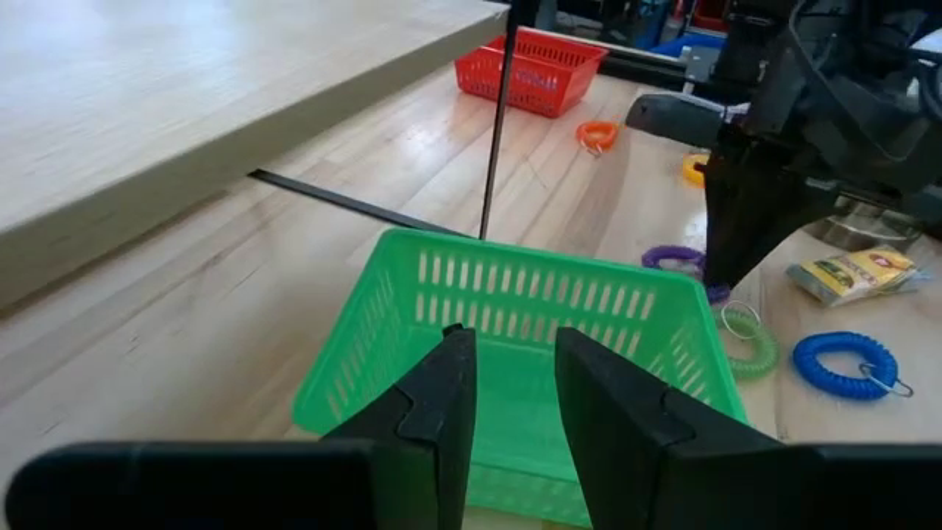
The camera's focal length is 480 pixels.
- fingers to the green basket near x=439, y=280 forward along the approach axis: 13.1 centimeters
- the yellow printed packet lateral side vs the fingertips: right
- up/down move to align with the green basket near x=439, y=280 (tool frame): down: 3.3 centimeters
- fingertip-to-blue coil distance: 26.9 centimeters
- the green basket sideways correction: left: 2.9 centimeters
